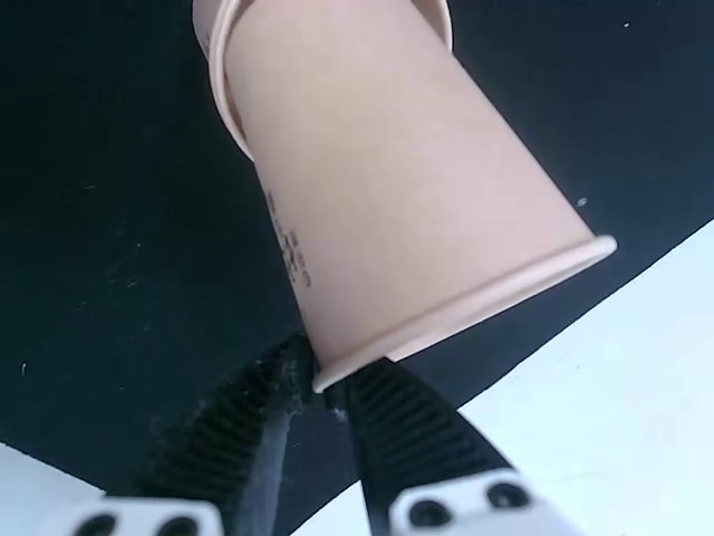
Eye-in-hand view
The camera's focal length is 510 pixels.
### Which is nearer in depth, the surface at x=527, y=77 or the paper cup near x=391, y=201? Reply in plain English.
That's the paper cup near x=391, y=201.

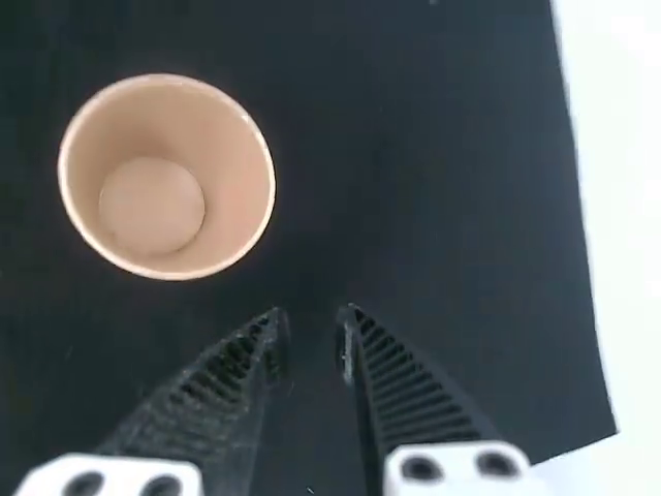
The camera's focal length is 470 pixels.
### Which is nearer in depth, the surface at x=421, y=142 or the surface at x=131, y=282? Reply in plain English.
That's the surface at x=131, y=282.

